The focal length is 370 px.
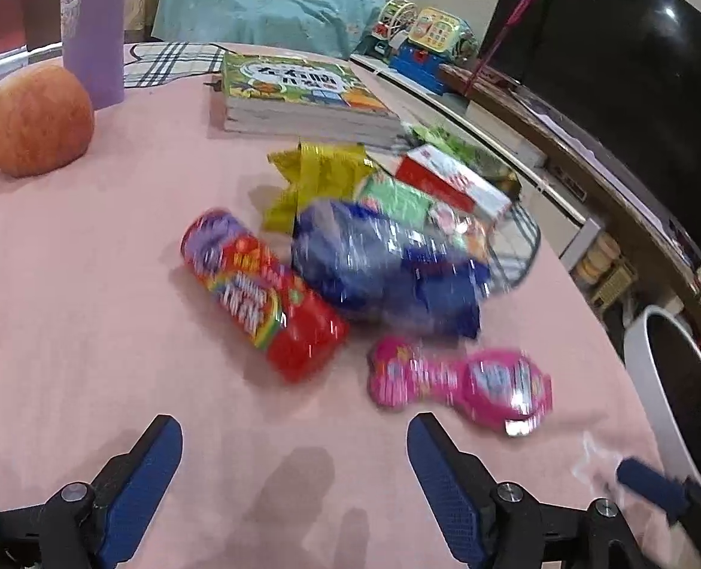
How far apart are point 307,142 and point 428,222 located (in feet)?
0.462

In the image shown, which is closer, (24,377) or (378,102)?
(24,377)

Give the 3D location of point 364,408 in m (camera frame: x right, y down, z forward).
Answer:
(0.007, 0.053, 0.155)

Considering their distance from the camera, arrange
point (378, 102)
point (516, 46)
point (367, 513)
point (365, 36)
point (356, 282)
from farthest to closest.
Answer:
point (365, 36), point (516, 46), point (378, 102), point (356, 282), point (367, 513)

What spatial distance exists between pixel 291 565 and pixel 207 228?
14.7 centimetres

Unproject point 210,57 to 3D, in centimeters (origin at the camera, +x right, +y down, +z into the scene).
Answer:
(-17.2, -31.3, 40.4)

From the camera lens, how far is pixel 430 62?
1253 millimetres

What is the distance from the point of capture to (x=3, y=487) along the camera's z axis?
75 millimetres

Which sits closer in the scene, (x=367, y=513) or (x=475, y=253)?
(x=367, y=513)

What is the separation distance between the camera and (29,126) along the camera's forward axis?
0.534 ft

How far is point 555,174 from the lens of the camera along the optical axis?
108.5cm

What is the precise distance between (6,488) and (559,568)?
0.252 metres

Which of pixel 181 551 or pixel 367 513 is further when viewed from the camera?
pixel 367 513

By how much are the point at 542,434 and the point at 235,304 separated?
0.176 metres

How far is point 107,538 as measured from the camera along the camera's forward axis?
1.93 inches

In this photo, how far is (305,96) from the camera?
303mm

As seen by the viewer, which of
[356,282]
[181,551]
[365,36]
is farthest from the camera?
[365,36]

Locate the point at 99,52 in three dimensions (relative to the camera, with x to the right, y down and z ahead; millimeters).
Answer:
(-216, -225, 232)

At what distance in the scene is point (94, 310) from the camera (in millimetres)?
142

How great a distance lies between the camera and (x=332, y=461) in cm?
13.4

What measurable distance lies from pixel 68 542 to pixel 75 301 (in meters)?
0.133

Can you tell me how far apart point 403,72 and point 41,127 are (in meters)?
1.472

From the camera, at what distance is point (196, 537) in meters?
0.097
